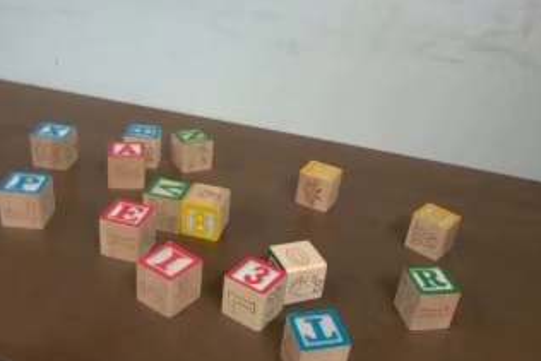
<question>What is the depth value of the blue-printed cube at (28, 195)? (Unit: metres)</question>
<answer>0.396 metres</answer>
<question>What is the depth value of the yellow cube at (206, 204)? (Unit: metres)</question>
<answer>0.420 metres</answer>
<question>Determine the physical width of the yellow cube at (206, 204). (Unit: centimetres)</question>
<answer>3.5 centimetres</answer>
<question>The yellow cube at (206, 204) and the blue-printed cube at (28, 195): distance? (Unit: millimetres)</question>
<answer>127 millimetres</answer>
